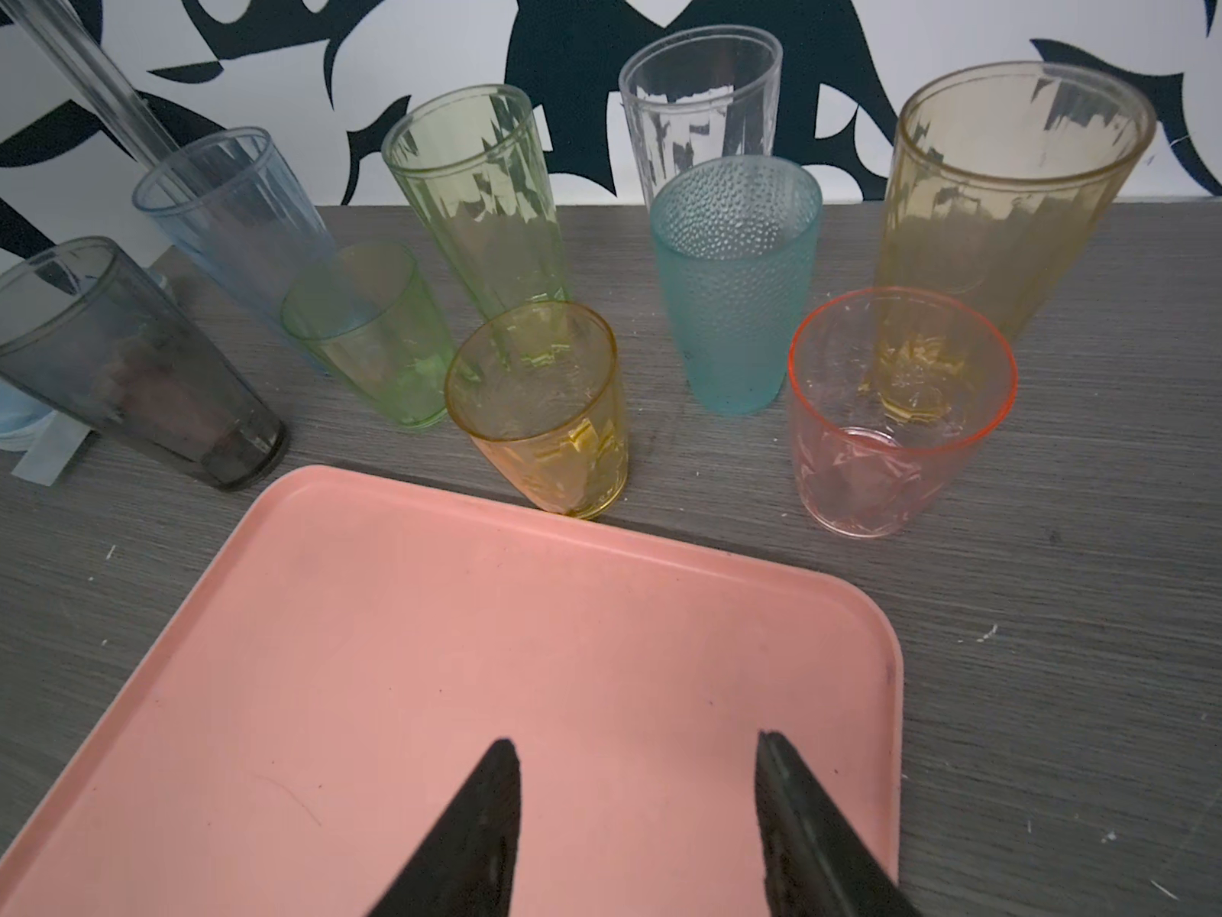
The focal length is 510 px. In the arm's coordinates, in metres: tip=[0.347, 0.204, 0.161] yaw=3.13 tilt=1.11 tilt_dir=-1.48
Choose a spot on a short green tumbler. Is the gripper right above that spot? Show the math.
Short green tumbler: pixel (372, 334)
Going straight down, the gripper lands at: (710, 813)
Gap right in the picture ≈ -0.158 m
Gap up in the picture ≈ 0.207 m
Picture right, in the arm's axes = (cos(yaw), sin(yaw)) = (cos(3.13), sin(3.13)) = (-1.000, 0.012)
Picture up, in the arm's axes = (-sin(yaw), cos(yaw)) = (-0.012, -1.000)
Move = gap right · picture right + gap up · picture up = -0.158 · (-1.000, 0.012) + 0.207 · (-0.012, -1.000) = (0.156, -0.209) m
Target = tip + move = (0.347, 0.204) + (0.156, -0.209) = (0.503, -0.005) m
Distance to move = √(0.156² + (-0.209)²) = 0.261 m
Lined up (within 0.02 m)? 0.261 ≥ 0.02, so no
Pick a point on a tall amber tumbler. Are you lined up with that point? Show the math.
Tall amber tumbler: pixel (1009, 183)
Going straight down, the gripper lands at: (710, 813)
Gap right in the picture ≈ 0.130 m
Gap up in the picture ≈ 0.161 m
Picture right, in the arm's axes = (cos(yaw), sin(yaw)) = (cos(3.13), sin(3.13)) = (-1.000, 0.012)
Picture up, in the arm's axes = (-sin(yaw), cos(yaw)) = (-0.012, -1.000)
Move = gap right · picture right + gap up · picture up = 0.130 · (-1.000, 0.012) + 0.161 · (-0.012, -1.000) = (-0.132, -0.159) m
Target = tip + move = (0.347, 0.204) + (-0.132, -0.159) = (0.215, 0.045) m
Distance to move = √((-0.132)² + (-0.159)²) = 0.207 m
Lined up (within 0.02 m)? 0.207 ≥ 0.02, so no
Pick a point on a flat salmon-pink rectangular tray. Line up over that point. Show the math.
Flat salmon-pink rectangular tray: pixel (445, 682)
Going straight down, the gripper lands at: (710, 813)
Gap right in the picture ≈ -0.128 m
Gap up in the picture ≈ 0.056 m
Picture right, in the arm's axes = (cos(yaw), sin(yaw)) = (cos(3.13), sin(3.13)) = (-1.000, 0.012)
Picture up, in the arm's axes = (-sin(yaw), cos(yaw)) = (-0.012, -1.000)
Move = gap right · picture right + gap up · picture up = -0.128 · (-1.000, 0.012) + 0.056 · (-0.012, -1.000) = (0.127, -0.058) m
Target = tip + move = (0.347, 0.204) + (0.127, -0.058) = (0.474, 0.146) m
Distance to move = √(0.127² + (-0.058)²) = 0.140 m
Lined up before the move (within 0.02 m)? 0.140 ≥ 0.02, so no
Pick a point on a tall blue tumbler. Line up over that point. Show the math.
Tall blue tumbler: pixel (231, 215)
Going straight down, the gripper lands at: (710, 813)
Gap right in the picture ≈ -0.241 m
Gap up in the picture ≈ 0.274 m
Picture right, in the arm's axes = (cos(yaw), sin(yaw)) = (cos(3.13), sin(3.13)) = (-1.000, 0.012)
Picture up, in the arm's axes = (-sin(yaw), cos(yaw)) = (-0.012, -1.000)
Move = gap right · picture right + gap up · picture up = -0.241 · (-1.000, 0.012) + 0.274 · (-0.012, -1.000) = (0.238, -0.277) m
Target = tip + move = (0.347, 0.204) + (0.238, -0.277) = (0.585, -0.073) m
Distance to move = √(0.238² + (-0.277)²) = 0.365 m
Lined up before the move (within 0.02 m)? 0.365 ≥ 0.02, so no
